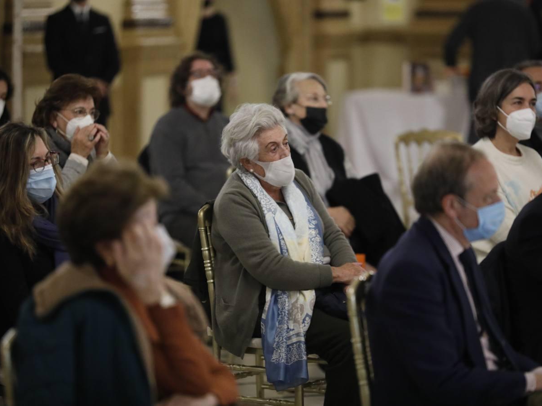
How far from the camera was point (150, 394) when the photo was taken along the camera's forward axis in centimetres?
387

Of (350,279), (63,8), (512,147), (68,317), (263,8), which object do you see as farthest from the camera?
(263,8)

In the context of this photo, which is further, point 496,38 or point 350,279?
point 496,38

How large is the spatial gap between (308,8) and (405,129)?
10.3 feet

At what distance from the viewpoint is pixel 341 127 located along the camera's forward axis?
15.6m

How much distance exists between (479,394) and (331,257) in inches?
93.7

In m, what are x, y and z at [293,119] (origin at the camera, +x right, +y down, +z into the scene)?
(0.11, -0.39, 8.82)

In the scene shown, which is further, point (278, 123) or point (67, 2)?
point (67, 2)

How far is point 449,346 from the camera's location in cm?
447

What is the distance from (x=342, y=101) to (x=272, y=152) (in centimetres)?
1105

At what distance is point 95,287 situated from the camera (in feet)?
12.6

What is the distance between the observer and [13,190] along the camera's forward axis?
582 centimetres

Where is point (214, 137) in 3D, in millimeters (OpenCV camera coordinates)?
(-294, -341, 9756)

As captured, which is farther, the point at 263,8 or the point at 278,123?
the point at 263,8

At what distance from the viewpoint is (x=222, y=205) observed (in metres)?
6.24

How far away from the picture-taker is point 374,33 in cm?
1830

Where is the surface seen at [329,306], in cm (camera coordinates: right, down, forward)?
(20, 35, 638)

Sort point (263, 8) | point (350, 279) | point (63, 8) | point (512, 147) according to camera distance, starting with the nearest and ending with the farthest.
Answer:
point (350, 279)
point (512, 147)
point (63, 8)
point (263, 8)

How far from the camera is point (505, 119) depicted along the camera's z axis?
25.1ft

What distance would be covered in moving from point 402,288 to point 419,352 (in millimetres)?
160

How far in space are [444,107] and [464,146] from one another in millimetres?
10623

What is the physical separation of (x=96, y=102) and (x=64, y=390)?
4.22m

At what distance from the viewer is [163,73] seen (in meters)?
14.2
